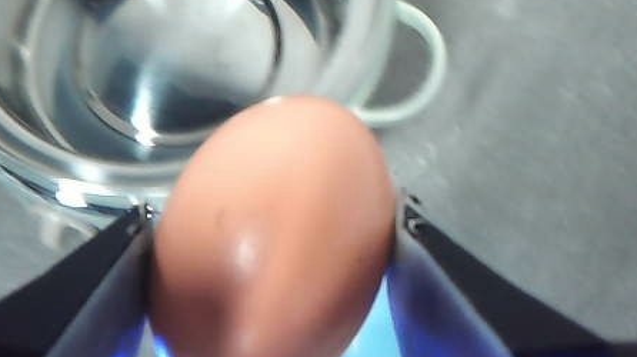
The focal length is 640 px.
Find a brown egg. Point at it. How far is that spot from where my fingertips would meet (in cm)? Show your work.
Where the fingertips would meet: pixel (269, 218), depth ~ 13.4 cm
Brown egg: pixel (273, 242), depth ~ 10.7 cm
Forward = object depth - fingertip depth = 10.7 - 13.4 = -2.7 cm
Right of the fingertips ~ 0.1 cm
Down from the fingertips ~ -0.1 cm
Distance = sqrt(forward**2 + right**2 + down**2) = sqrt((-2.7)**2 + 0.1**2 + (-0.1)**2) = 2.7 cm
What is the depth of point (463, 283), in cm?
9.9
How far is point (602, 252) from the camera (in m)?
0.407
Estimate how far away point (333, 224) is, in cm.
11.2
